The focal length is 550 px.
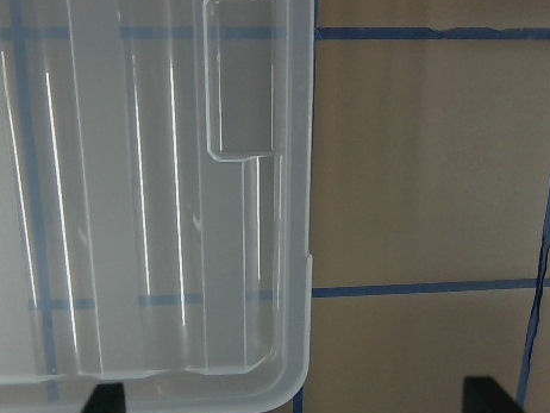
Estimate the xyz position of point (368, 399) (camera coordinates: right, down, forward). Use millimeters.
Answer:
(96, 200, 580)

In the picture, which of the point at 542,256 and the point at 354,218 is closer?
the point at 354,218

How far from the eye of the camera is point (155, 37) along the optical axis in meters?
0.444

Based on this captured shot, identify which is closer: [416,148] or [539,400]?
[416,148]

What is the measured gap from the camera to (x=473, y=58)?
1.593 feet

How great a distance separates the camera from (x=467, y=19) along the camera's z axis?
474 millimetres

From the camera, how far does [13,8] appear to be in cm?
42.2

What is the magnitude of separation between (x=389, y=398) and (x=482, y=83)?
1.076 ft

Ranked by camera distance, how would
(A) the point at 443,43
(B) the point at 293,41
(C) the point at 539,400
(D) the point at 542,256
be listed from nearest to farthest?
(B) the point at 293,41 < (A) the point at 443,43 < (D) the point at 542,256 < (C) the point at 539,400

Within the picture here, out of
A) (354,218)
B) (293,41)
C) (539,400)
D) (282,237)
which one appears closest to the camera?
(293,41)

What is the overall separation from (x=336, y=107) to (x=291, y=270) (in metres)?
0.211

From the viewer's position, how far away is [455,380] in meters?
0.588

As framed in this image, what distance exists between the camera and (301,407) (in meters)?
0.573

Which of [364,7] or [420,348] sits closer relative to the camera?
[364,7]

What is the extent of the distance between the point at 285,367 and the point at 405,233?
236 mm

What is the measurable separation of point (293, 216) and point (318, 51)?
21.2cm

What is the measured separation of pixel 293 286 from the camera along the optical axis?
320 mm

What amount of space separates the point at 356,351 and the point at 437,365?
9.0 cm

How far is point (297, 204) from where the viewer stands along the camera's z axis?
0.993ft

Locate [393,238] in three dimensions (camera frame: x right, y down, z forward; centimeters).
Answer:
(11.2, 3.0, 52.8)

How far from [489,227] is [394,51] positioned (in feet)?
0.644

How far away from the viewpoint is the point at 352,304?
0.544 m

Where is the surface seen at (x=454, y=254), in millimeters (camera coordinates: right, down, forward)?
(173, 46, 542)
